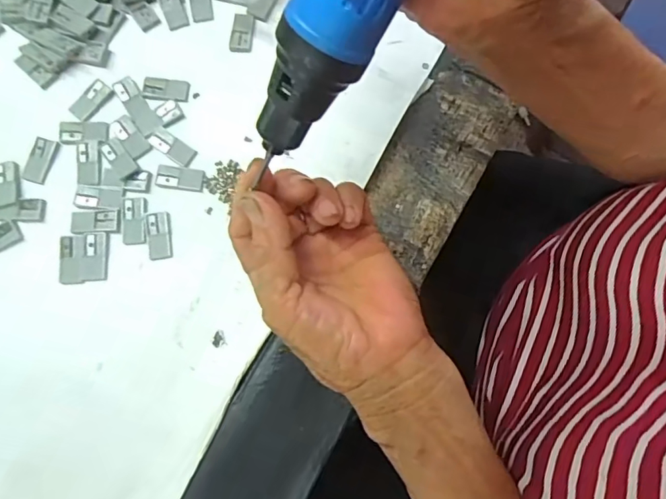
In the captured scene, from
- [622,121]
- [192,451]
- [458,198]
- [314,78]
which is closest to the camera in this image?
[314,78]

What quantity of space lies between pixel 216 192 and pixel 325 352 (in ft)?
0.441

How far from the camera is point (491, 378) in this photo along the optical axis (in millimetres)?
312

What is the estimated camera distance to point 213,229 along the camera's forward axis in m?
0.296

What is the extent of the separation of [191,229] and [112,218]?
4.7cm

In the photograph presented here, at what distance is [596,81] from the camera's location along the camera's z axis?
0.210 m

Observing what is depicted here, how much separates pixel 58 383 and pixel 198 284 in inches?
3.70

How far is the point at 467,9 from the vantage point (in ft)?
0.541

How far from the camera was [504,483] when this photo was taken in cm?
22.3

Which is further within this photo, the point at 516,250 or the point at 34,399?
the point at 516,250

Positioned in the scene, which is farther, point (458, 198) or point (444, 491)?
point (458, 198)

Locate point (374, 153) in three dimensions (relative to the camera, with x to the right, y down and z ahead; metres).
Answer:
(0.025, -0.058, 0.300)

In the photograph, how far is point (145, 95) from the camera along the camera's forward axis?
31.4 cm

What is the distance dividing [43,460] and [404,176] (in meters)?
0.258

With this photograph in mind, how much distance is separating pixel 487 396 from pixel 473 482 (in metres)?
0.094

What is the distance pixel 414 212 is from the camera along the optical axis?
0.986 feet

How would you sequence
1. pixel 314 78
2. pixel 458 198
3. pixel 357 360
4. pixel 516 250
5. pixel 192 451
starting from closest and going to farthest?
pixel 314 78, pixel 357 360, pixel 192 451, pixel 458 198, pixel 516 250

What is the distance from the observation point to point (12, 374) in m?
0.278

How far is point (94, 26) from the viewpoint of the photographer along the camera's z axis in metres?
0.319

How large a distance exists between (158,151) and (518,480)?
0.268 metres

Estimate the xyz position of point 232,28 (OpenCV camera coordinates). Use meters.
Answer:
(-0.065, -0.144, 0.323)

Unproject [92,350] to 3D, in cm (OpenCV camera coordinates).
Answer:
(-13.6, 5.7, 28.1)
